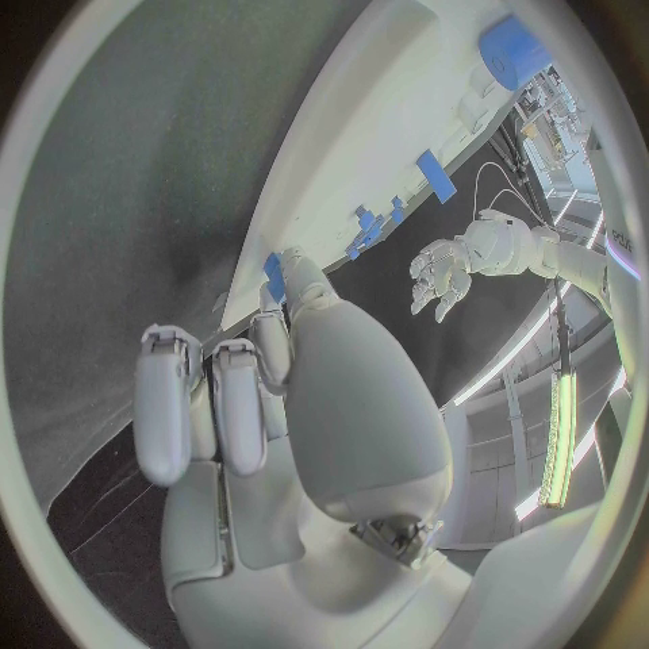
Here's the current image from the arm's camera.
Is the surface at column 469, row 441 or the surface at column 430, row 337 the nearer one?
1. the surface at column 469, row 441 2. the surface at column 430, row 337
2
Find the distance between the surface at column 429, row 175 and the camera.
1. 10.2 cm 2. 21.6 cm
1
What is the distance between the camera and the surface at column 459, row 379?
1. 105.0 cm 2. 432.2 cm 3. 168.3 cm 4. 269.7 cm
1
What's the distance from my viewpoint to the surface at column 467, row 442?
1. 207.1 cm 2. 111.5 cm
1
